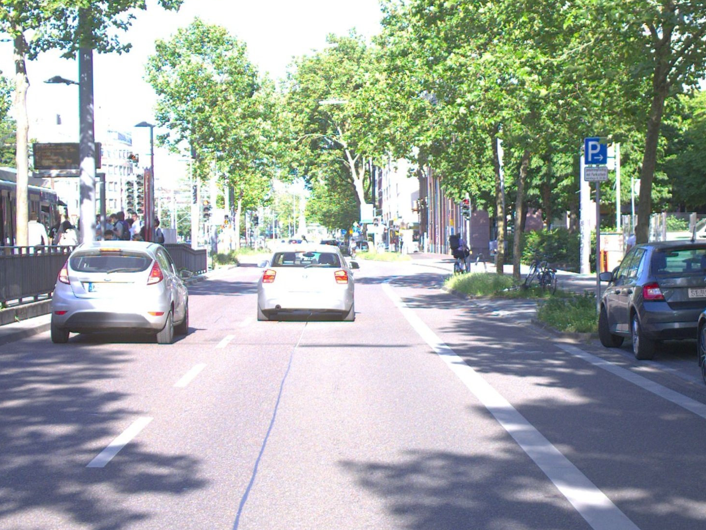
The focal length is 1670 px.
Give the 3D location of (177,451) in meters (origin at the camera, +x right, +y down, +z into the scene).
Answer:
(-1.26, 1.33, 11.98)

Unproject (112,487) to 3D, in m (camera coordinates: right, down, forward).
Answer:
(-1.48, 1.36, 10.22)

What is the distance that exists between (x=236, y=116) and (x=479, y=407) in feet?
202

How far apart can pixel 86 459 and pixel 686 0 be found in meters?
15.1

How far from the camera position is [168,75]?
7631 cm

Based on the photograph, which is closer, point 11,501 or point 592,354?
point 11,501

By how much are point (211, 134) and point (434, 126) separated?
3180 cm

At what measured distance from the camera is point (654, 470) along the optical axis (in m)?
11.2

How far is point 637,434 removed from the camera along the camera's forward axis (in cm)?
1328

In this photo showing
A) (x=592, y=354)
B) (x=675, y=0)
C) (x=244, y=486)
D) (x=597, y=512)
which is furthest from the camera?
(x=675, y=0)

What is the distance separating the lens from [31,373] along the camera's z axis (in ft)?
60.0

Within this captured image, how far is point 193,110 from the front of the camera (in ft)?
247

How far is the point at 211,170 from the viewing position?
7827cm

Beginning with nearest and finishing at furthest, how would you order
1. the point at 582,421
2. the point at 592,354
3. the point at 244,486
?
the point at 244,486 → the point at 582,421 → the point at 592,354

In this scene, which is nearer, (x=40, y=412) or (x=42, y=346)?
(x=40, y=412)

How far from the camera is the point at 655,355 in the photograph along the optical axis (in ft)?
68.3

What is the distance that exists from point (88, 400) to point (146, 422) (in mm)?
1921

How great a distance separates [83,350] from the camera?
2217cm

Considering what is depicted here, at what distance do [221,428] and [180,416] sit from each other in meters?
0.95

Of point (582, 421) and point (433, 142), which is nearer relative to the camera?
point (582, 421)

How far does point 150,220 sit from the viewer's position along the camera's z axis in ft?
176

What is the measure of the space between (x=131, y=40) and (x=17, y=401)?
72.3ft

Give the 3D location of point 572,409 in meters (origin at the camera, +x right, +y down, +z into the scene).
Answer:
(1.99, 1.31, 15.16)
